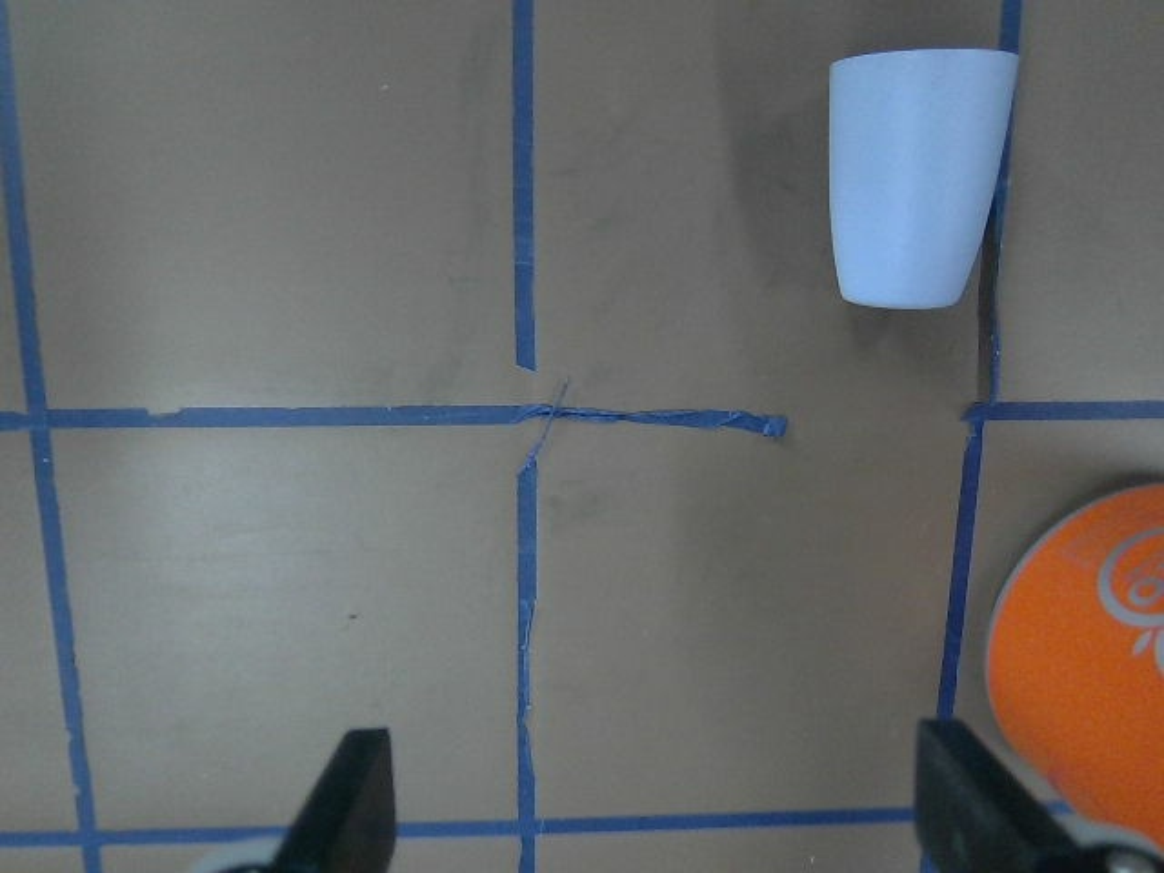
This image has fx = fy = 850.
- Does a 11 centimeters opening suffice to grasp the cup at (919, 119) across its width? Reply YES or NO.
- YES.
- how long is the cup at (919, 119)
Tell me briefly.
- The estimate for the length of the cup at (919, 119) is 10.5 centimeters.
